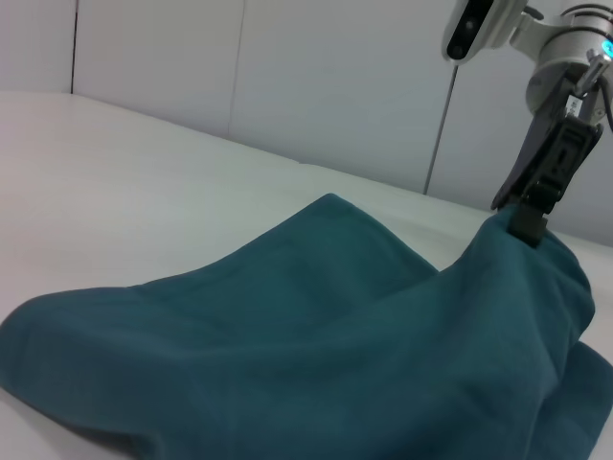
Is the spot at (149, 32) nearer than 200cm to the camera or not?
Yes.
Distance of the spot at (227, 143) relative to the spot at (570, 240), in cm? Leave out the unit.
56.1
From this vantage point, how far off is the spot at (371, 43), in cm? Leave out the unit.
90.2
